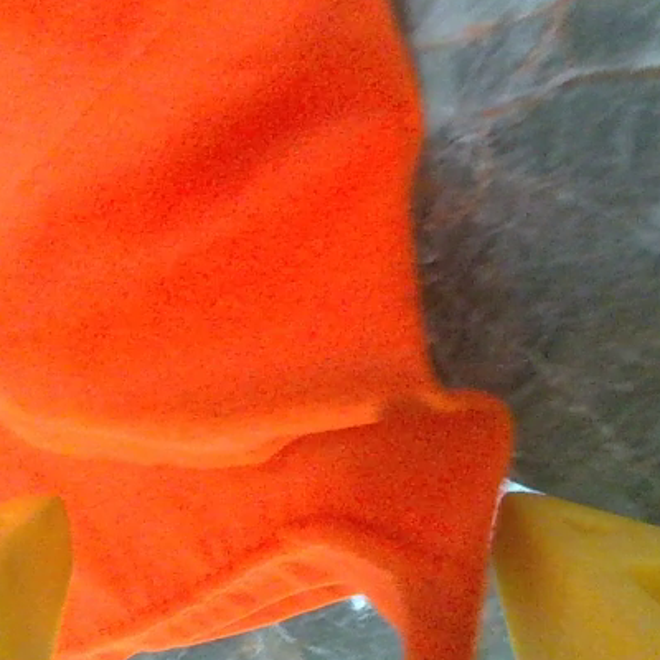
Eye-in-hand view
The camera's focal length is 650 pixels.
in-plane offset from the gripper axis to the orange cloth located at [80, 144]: Left 1.3 in, up 1.8 in.
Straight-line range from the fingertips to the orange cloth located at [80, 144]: 2.7 in.
